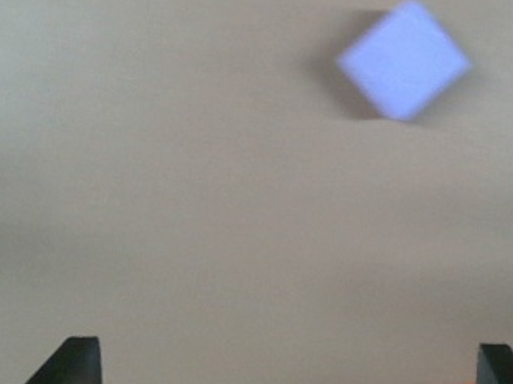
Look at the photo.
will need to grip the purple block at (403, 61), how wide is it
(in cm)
about 6.6 cm
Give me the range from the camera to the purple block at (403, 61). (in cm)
about 43.1 cm
